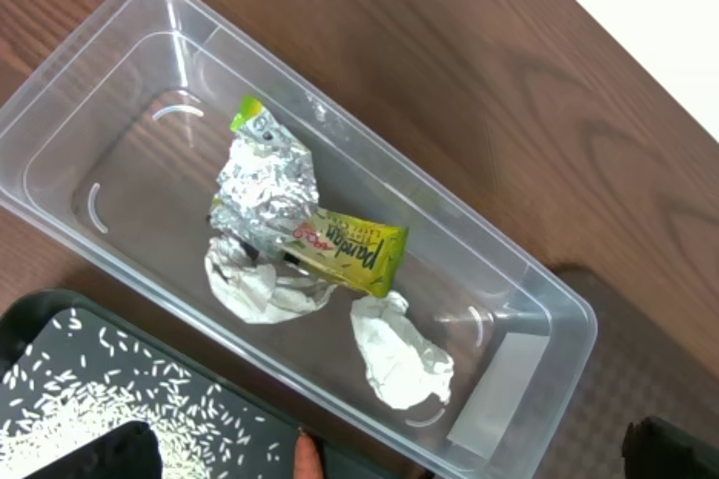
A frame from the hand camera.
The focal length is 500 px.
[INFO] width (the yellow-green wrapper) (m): 0.068
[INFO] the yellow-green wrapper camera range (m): 0.322
